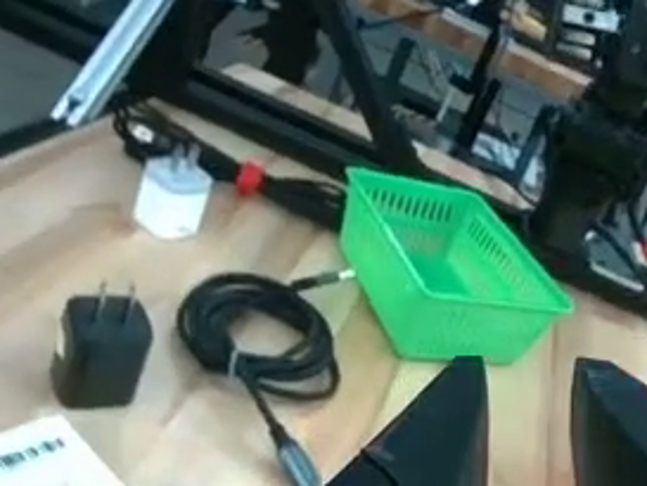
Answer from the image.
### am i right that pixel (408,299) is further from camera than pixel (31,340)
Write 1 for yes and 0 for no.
1

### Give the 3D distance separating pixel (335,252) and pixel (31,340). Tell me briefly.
Looks like 224 mm.

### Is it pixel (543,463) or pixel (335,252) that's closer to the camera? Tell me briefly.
Pixel (543,463), I think.

